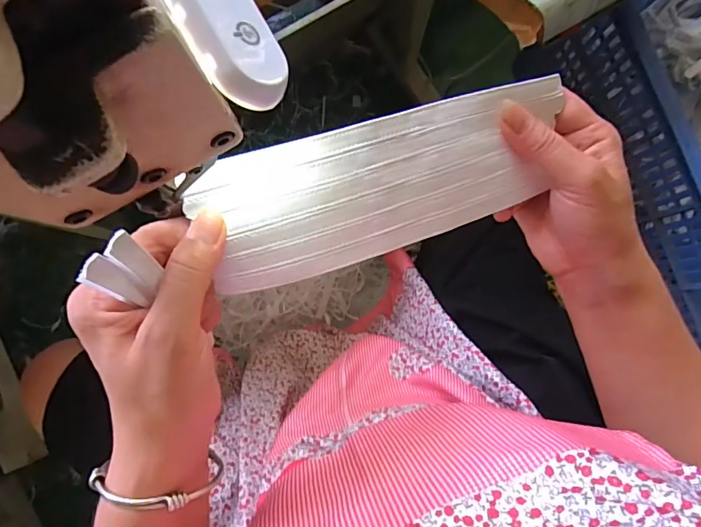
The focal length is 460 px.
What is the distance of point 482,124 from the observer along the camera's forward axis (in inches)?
11.17

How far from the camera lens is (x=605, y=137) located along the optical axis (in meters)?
0.299

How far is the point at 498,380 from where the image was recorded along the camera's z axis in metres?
0.464

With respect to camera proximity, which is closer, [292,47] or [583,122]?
[583,122]

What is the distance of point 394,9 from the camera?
1.019 m

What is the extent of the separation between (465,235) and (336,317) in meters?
0.322

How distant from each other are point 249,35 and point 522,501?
233 mm

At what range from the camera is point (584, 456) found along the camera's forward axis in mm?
222

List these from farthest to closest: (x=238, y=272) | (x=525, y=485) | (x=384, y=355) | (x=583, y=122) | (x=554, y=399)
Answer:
(x=384, y=355) → (x=554, y=399) → (x=583, y=122) → (x=238, y=272) → (x=525, y=485)

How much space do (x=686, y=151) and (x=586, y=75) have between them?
20.0 centimetres

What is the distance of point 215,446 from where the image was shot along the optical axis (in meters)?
0.492

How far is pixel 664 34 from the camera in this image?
2.135 ft

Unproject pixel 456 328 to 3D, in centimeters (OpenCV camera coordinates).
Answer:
(11.4, 7.0, 49.9)

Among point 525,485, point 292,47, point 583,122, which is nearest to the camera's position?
point 525,485

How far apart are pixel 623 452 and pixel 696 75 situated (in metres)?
0.610

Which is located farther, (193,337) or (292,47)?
(292,47)

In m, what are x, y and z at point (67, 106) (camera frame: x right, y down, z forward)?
(-0.061, -0.034, 0.101)

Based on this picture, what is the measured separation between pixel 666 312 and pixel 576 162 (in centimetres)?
12.3

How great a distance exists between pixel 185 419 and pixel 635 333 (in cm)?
28.6

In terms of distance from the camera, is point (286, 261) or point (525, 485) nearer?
point (525, 485)

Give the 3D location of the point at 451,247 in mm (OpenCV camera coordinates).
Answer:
(117, -18, 542)

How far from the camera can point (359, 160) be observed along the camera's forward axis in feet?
0.832

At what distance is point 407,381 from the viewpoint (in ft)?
1.587
